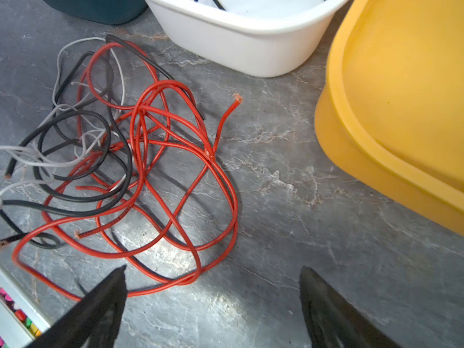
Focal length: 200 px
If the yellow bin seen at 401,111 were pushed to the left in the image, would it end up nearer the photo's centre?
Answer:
yes
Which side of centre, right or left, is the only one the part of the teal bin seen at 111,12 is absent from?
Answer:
right
